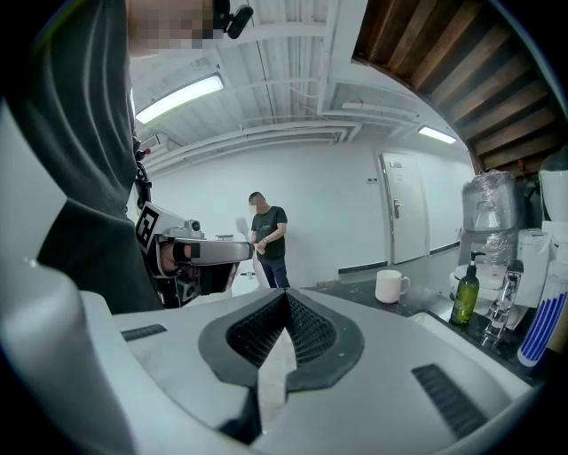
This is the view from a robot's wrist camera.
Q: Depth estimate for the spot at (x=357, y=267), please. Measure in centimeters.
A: around 197.2 centimeters
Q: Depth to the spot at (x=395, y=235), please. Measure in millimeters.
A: around 1903 millimeters
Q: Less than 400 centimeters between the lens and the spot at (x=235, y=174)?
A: yes
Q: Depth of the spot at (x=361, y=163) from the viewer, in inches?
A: around 79.8 inches
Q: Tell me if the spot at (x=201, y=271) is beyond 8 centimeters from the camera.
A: yes
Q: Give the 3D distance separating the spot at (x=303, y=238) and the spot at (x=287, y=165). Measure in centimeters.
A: around 121.3 centimeters
